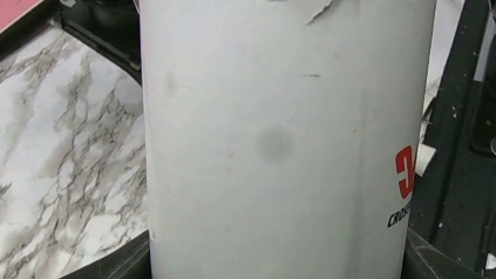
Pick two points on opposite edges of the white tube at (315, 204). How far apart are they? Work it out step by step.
Real size ≈ 5.5 cm
Edge pixels: (149, 204), (408, 204)
Size in the image = 408 - 149 = 259 px
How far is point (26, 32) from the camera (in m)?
0.59
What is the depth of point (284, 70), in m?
0.08
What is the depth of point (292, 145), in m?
0.08
